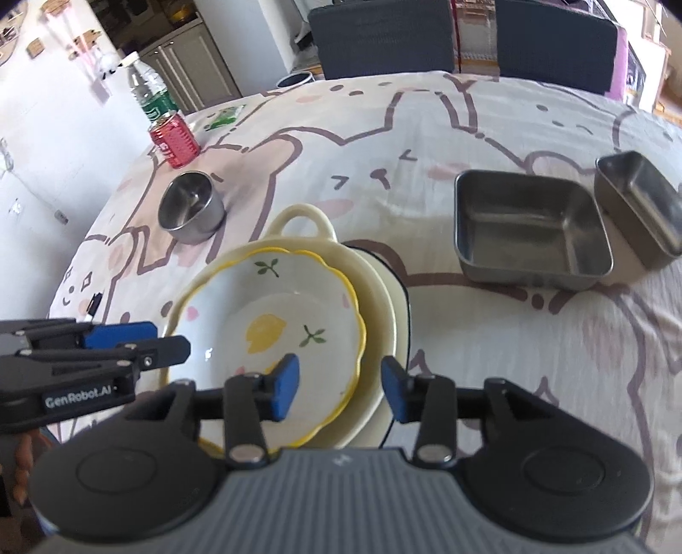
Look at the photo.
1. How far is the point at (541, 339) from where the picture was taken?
~219 mm
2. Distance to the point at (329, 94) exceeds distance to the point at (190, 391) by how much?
~404 mm
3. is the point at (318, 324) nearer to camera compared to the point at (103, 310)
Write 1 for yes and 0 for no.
1
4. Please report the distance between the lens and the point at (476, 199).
~275 mm
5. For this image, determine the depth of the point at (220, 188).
~417 mm
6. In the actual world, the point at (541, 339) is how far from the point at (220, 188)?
~432 mm
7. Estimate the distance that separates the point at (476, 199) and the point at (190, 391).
~285 mm
